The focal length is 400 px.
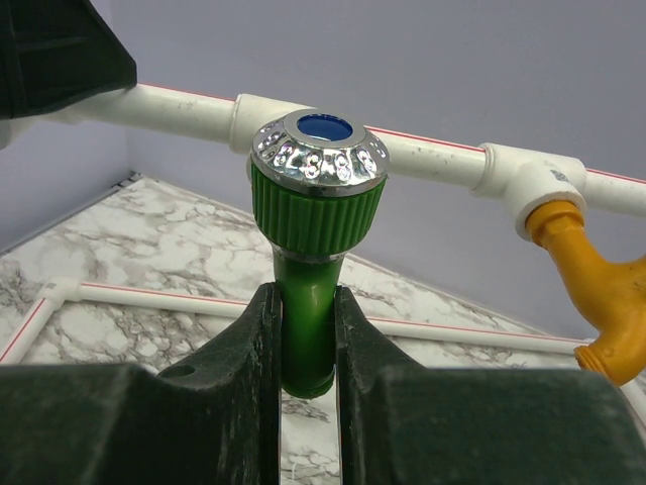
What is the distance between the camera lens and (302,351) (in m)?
0.124

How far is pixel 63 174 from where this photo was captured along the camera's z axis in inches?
28.25

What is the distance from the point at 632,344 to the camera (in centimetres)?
15.4

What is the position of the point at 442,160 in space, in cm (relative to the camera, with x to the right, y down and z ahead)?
(6.8, -4.9, 23.0)

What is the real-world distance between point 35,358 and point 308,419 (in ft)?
1.137

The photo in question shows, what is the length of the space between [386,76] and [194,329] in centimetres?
46.6

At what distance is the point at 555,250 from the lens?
0.201 m

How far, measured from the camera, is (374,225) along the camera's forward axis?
2.416ft

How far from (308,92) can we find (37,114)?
0.541 m

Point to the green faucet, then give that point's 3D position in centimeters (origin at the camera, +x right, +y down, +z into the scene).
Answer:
(318, 193), at (-0.2, -1.3, 9.7)

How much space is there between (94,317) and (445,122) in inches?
22.82

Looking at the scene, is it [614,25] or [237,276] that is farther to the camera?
[237,276]

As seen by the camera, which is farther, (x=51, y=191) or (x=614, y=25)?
(x=51, y=191)

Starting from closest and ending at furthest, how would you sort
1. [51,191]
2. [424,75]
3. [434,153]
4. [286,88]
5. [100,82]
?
[100,82] → [434,153] → [424,75] → [286,88] → [51,191]

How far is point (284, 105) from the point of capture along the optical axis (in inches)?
8.45

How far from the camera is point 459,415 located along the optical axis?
0.036 m

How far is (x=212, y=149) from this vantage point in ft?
2.544

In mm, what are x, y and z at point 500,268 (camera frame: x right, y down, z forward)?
(305, 40, 691)
